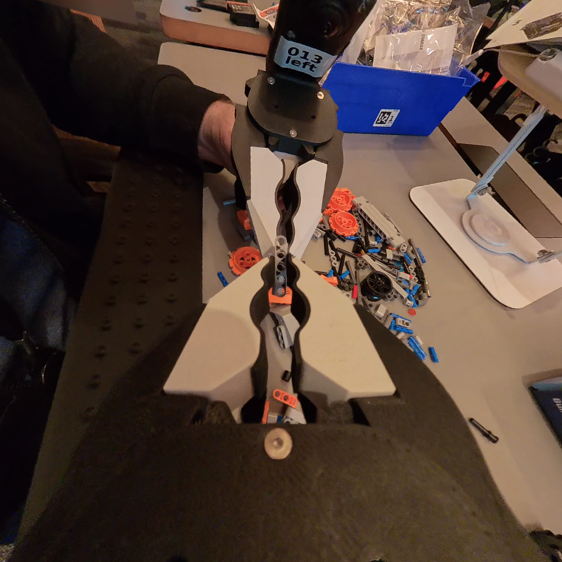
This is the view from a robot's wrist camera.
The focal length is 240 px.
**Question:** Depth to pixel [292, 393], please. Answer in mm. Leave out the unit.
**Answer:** 210

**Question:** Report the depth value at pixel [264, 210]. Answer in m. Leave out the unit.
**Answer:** 0.173

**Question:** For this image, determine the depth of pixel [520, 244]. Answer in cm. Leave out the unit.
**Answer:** 36.2

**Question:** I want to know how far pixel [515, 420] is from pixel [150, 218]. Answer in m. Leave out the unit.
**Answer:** 0.426

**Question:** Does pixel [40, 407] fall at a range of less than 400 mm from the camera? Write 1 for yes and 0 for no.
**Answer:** 1

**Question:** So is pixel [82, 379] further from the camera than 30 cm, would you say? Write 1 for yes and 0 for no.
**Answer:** 0

